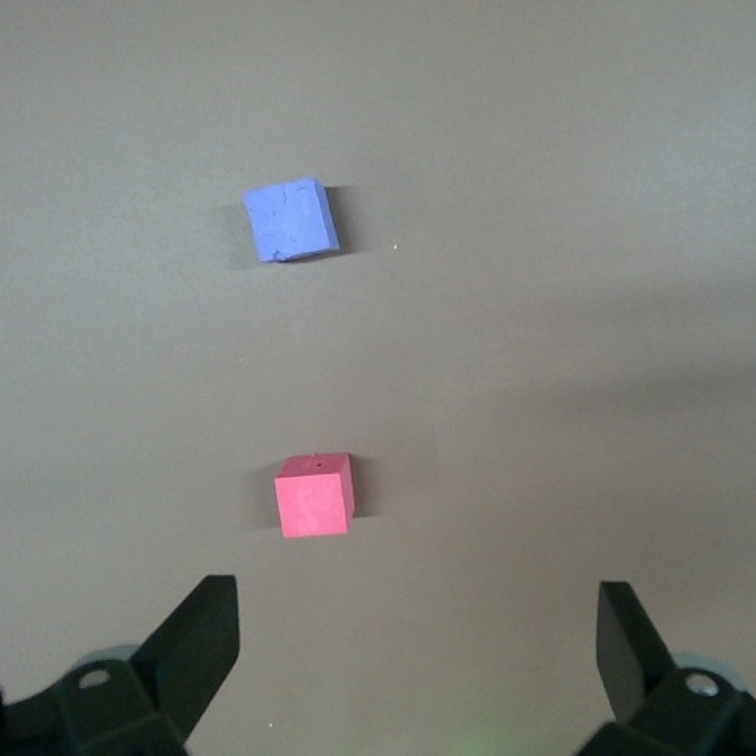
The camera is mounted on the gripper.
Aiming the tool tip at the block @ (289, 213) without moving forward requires 13.1 centimetres left and 17.4 centimetres up.
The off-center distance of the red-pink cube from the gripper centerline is 12.0 centimetres left.
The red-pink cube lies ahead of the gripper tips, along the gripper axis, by 38.7 centimetres.
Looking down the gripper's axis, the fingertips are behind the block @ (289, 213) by 36.1 centimetres.
